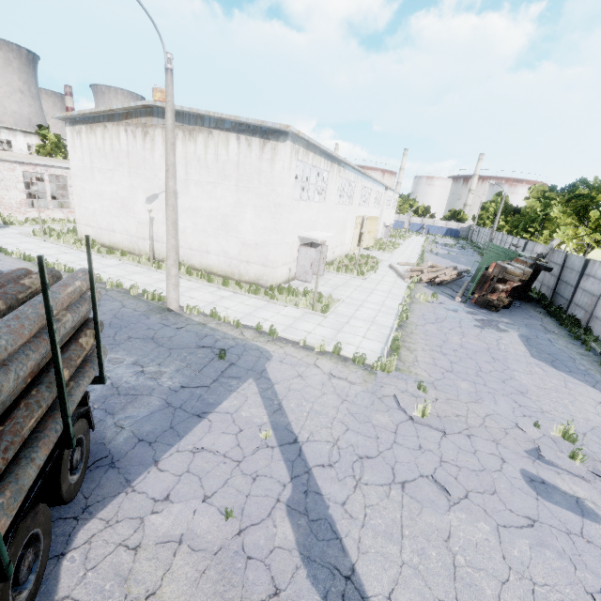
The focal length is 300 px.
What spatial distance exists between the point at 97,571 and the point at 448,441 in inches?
281

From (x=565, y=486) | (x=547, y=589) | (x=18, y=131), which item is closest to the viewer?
(x=547, y=589)

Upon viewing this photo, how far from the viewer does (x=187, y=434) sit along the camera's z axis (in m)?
6.55

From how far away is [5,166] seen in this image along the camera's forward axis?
25578 mm

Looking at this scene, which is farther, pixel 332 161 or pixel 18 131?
pixel 18 131

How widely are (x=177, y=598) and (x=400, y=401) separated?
6428mm

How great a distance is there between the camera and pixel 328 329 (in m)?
12.8

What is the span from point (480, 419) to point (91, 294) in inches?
378

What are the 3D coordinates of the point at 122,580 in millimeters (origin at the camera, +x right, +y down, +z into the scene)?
(-2403, 3786, 4059)

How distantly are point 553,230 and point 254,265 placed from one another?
35016 millimetres

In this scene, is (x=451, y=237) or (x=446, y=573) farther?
(x=451, y=237)

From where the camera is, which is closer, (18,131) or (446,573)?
(446,573)

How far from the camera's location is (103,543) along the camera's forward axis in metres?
4.44

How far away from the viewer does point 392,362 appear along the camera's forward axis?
10.3 meters

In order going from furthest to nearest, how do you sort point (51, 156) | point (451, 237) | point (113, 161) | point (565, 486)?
1. point (451, 237)
2. point (51, 156)
3. point (113, 161)
4. point (565, 486)

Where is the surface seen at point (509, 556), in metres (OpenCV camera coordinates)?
(3.46, 4.23, 4.97)

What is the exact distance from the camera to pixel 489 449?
7.25m

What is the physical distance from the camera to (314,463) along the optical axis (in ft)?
20.5

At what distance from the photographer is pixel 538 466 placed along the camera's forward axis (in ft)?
22.7

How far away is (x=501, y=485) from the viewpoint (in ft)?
20.6

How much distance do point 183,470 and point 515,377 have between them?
1114 cm

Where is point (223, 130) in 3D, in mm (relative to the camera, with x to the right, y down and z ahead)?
(-3968, -8787, 15578)

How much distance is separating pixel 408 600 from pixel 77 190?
26.8 m
